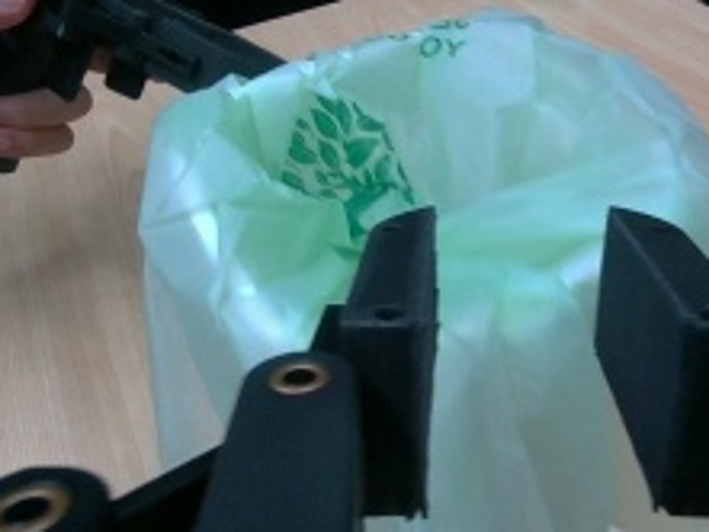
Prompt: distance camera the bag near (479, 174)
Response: 225 millimetres

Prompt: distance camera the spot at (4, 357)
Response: 374 millimetres

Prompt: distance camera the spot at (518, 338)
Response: 144 millimetres

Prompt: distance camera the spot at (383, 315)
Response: 75 millimetres

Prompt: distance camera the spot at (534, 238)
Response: 165 millimetres

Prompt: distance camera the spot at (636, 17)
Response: 549 millimetres

